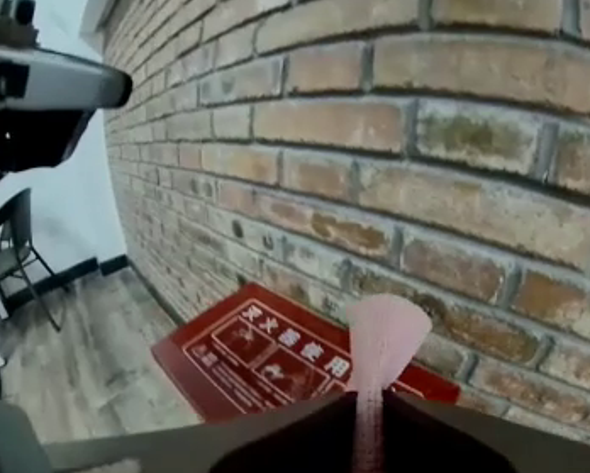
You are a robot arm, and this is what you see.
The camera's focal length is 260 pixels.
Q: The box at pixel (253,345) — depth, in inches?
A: 12.5 in
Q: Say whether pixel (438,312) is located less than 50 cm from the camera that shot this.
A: yes
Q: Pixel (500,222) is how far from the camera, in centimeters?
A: 17.0 cm
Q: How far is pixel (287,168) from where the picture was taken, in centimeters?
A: 34.7 cm
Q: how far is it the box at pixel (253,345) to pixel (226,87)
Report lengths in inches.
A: 15.4 in
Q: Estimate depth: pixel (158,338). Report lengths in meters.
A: 1.087 m
